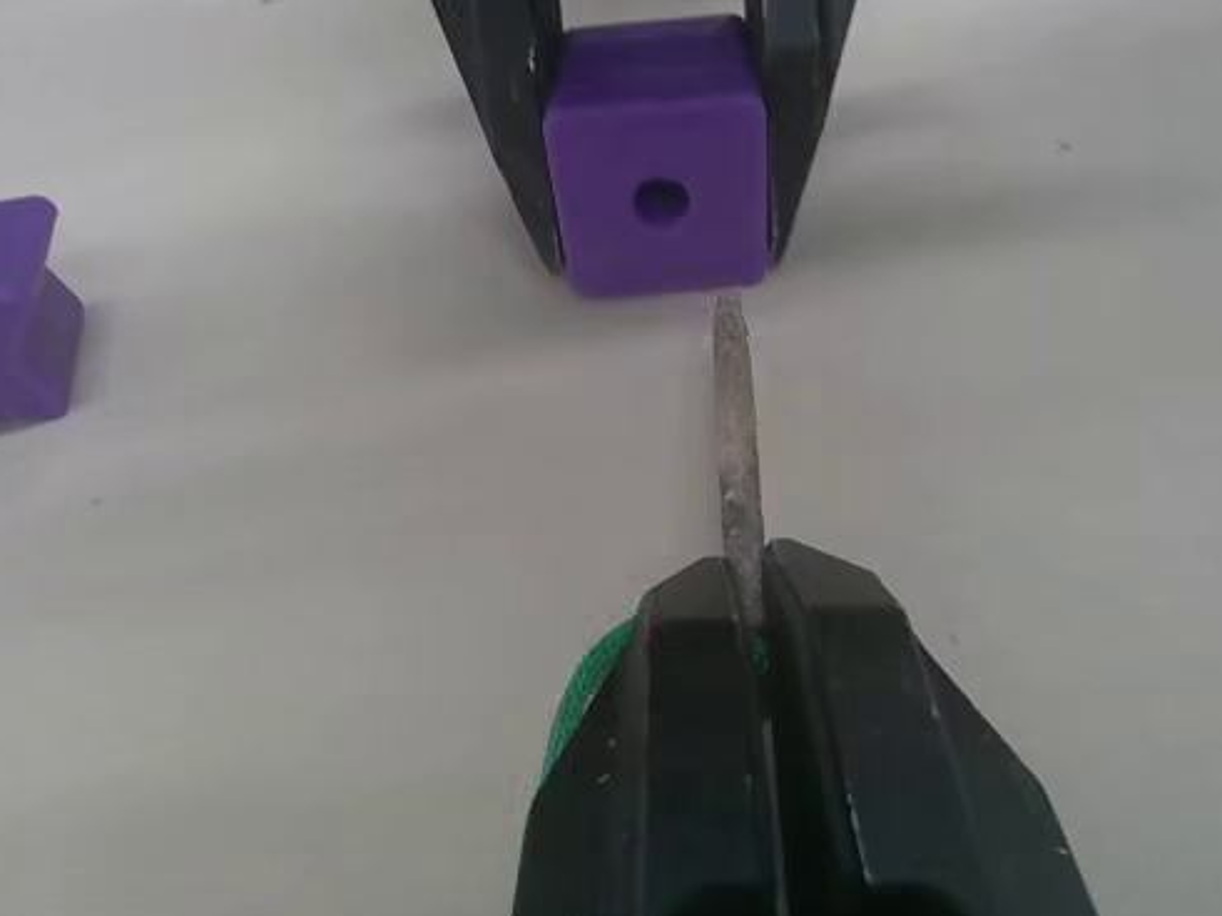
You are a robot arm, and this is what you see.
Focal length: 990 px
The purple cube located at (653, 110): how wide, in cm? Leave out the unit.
2.8
